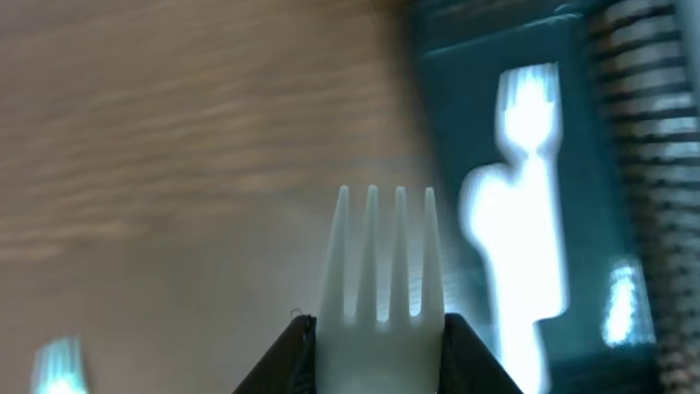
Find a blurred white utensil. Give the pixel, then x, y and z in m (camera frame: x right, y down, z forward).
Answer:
[59, 379], at (-0.203, 0.128, 0.323)

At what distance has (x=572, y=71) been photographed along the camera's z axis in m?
0.263

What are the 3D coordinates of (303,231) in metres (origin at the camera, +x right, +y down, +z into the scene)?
(-0.030, 0.022, 0.296)

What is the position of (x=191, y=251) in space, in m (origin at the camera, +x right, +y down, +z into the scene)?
(-0.106, 0.036, 0.303)

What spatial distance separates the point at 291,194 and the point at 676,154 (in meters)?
0.227

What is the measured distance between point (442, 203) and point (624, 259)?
0.123 m

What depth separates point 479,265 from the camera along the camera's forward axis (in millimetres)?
283

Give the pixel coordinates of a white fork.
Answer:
[369,304]

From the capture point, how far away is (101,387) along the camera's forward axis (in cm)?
32.1

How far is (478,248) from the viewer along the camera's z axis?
28.2cm

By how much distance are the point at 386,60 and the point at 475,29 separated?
58 millimetres

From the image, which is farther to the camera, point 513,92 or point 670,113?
point 513,92

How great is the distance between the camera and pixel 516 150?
10.75 inches

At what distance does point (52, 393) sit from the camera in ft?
1.064

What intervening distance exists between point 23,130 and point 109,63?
0.075 metres

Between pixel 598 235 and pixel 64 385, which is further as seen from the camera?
pixel 64 385

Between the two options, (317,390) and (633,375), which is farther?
(633,375)

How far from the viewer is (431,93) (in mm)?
276

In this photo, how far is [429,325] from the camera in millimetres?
89
